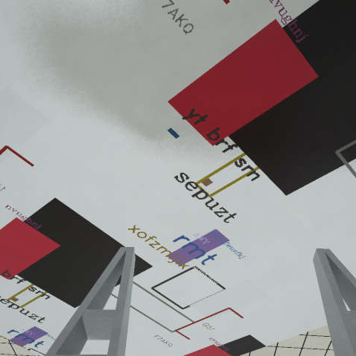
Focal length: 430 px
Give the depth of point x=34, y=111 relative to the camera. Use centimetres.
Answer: 12.8
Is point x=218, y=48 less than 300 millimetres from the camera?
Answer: Yep.
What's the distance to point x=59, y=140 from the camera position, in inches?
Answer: 5.3
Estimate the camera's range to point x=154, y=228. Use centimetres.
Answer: 15.7
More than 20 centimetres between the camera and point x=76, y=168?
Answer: Nope.
